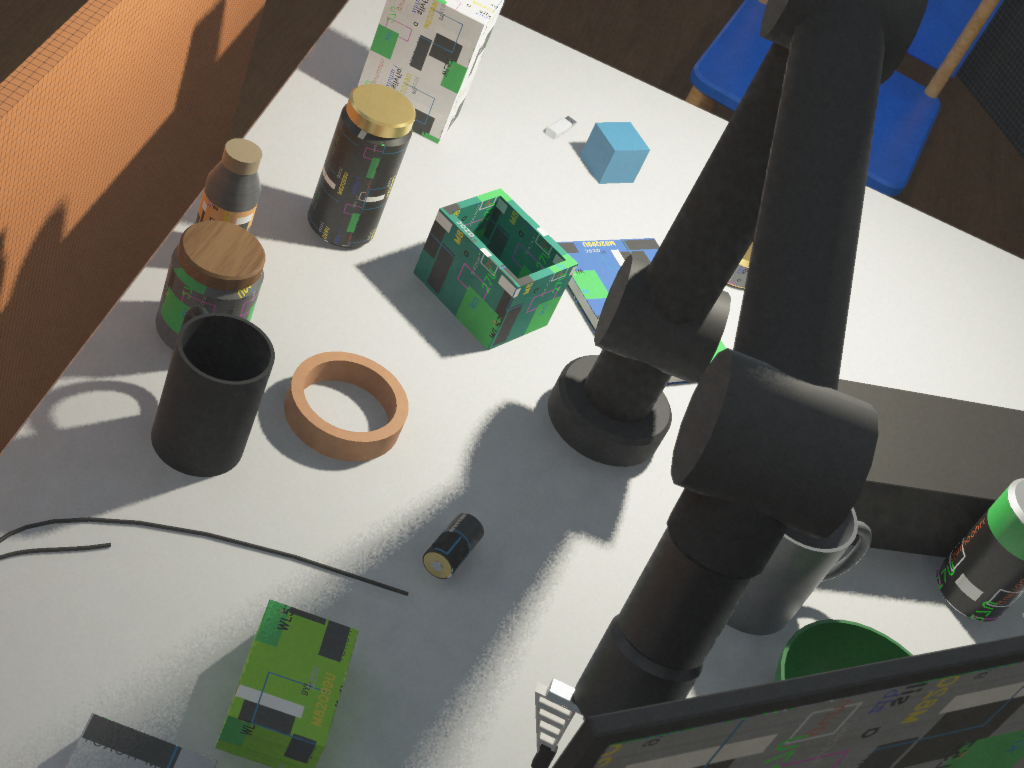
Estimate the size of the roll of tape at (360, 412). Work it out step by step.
Real size ≈ 9.4 cm
Endpoints: (290, 382), (400, 429)
Apparent size = √((400 − 290)² + (429 − 382)²) = 120 px
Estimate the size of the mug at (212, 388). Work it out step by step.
Real size ≈ 12.3 cm
Endpoints: (184, 473), (236, 316)
Apparent size = √((236 − 184)² + (473 − 316)²) = 165 px
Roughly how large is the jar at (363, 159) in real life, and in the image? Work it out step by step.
Real size ≈ 14.7 cm
Endpoints: (336, 244), (388, 87)
Apparent size = √((388 − 336)² + (244 − 87)²) = 165 px
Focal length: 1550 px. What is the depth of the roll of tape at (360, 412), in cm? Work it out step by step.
Depth = focal length × real size ÷ apparent size = 1550 × 9.4 ÷ 120 = 121.4 cm
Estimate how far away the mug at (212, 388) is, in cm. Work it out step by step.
Depth = focal length × real size ÷ apparent size = 1550 × 12.3 ÷ 165 = 115.5 cm
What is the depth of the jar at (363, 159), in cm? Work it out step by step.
Depth = focal length × real size ÷ apparent size = 1550 × 14.7 ÷ 165 = 138.1 cm
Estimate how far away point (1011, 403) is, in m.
1.569
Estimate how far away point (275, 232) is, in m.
1.364
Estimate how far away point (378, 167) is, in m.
1.314
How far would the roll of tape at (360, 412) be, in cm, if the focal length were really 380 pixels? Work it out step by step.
Depth = focal length × real size ÷ apparent size = 380 × 9.4 ÷ 120 = 29.8 cm
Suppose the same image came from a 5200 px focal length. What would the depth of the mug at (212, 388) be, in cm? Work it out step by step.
Depth = focal length × real size ÷ apparent size = 5200 × 12.3 ÷ 165 = 387.6 cm
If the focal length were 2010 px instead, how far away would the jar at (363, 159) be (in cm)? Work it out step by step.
Depth = focal length × real size ÷ apparent size = 2010 × 14.7 ÷ 165 = 179.1 cm
